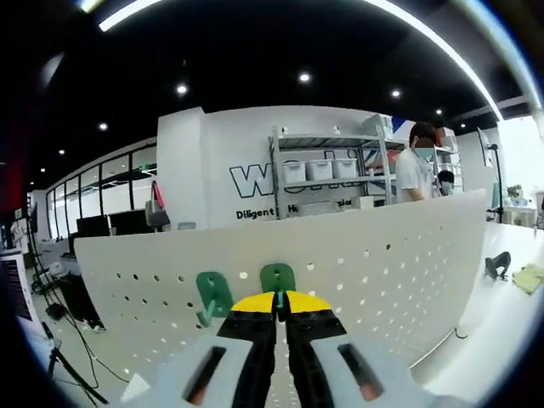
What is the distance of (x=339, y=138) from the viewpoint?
213.8cm

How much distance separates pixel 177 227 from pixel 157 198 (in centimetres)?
47.3

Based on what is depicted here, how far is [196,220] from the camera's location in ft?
7.202

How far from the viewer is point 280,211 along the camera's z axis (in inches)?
88.20

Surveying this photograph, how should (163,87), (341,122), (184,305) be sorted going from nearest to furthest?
1. (184,305)
2. (163,87)
3. (341,122)

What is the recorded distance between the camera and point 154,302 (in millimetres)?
120

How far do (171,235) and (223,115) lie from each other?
279.4 cm

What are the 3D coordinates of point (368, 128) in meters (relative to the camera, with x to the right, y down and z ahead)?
(1.488, -1.283, 2.420)

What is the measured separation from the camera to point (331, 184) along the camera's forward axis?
265.0 cm

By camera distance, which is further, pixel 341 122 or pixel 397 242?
pixel 341 122

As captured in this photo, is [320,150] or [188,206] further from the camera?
[320,150]

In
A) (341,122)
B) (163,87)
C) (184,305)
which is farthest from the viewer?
(341,122)

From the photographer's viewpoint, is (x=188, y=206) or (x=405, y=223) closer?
(x=405, y=223)

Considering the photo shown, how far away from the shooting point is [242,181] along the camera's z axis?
249.5 cm

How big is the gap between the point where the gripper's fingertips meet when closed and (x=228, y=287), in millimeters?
36

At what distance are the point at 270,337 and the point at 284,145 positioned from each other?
2.342m

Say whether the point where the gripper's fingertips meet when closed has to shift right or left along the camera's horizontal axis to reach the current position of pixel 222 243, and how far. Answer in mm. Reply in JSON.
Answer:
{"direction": "left", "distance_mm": 36}

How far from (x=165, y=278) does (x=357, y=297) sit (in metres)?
0.171

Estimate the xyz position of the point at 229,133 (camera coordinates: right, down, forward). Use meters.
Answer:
(-0.693, -1.096, 2.424)

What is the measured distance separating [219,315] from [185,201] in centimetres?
233.8

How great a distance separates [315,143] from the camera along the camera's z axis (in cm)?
228.5

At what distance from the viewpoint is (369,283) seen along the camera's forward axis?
14.1cm

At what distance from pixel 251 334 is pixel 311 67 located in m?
2.795

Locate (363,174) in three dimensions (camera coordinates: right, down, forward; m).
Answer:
(1.438, -0.556, 2.685)

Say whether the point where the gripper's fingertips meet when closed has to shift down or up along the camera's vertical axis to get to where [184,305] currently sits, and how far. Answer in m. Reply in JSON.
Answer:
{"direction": "down", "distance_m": 0.033}

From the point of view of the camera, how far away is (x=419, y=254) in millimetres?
148

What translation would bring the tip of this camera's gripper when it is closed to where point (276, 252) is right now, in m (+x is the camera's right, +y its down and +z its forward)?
(0.003, -0.018, 0.004)
